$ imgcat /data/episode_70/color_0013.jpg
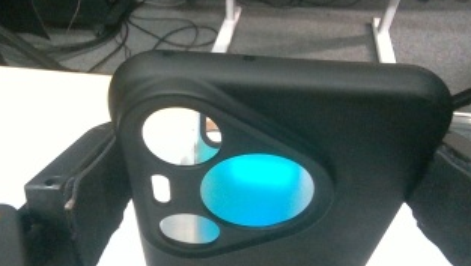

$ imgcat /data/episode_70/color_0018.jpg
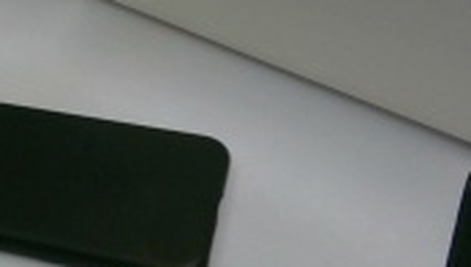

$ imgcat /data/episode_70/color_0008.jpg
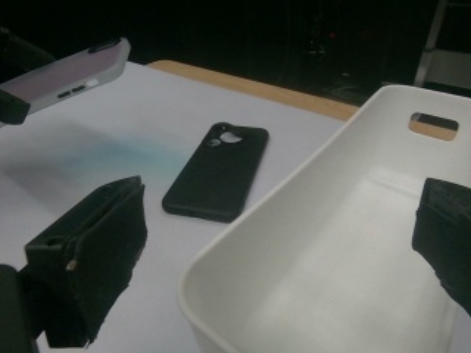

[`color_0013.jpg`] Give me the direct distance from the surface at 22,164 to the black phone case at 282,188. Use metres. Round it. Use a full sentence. The Euclidean distance from the surface at 22,164 to the black phone case at 282,188 measures 0.30 m.
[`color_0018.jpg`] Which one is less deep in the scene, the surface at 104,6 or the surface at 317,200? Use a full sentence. Between the surface at 104,6 and the surface at 317,200, the one more in the foreground is the surface at 317,200.
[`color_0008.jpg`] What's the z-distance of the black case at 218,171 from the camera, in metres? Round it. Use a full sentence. The estimated depth of the black case at 218,171 from the camera is 0.34 m.
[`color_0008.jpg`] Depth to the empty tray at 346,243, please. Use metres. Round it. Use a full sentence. The range from the camera to the empty tray at 346,243 is 0.26 m.
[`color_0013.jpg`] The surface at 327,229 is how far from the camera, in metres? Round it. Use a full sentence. The range from the camera to the surface at 327,229 is 0.09 m.
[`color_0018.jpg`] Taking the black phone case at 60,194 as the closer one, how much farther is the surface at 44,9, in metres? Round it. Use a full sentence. From the camera, the surface at 44,9 is more distant than the black phone case at 60,194 by 0.12 m.
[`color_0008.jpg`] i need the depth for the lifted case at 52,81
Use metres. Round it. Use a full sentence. From where the picture was taken, the lifted case at 52,81 is about 0.27 m away.
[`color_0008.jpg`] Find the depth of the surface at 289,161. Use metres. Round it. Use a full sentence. The surface at 289,161 lies at roughly 0.36 m from the camera.
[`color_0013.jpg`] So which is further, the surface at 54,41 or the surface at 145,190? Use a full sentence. From the camera's viewpoint, the farther of the surface at 54,41 and the surface at 145,190 is the surface at 54,41.
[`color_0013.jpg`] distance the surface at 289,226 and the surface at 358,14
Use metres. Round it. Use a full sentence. The 3D distance between the surface at 289,226 and the surface at 358,14 comes to 1.91 m.
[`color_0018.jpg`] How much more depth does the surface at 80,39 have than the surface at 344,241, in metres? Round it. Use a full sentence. Subtracting the depth of the surface at 344,241 from that of the surface at 80,39 gives 0.09 m.
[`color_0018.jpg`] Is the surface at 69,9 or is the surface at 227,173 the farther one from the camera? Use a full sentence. Of the pair the surface at 69,9 and the surface at 227,173, the one farther out is the surface at 69,9.
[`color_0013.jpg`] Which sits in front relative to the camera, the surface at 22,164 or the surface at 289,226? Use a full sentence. Of the surface at 289,226 and the surface at 22,164, the one nearer the lens is the surface at 289,226.
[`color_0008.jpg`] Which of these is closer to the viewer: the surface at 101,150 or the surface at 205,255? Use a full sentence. The nearer to the camera, of the surface at 101,150 and the surface at 205,255, is the surface at 205,255.
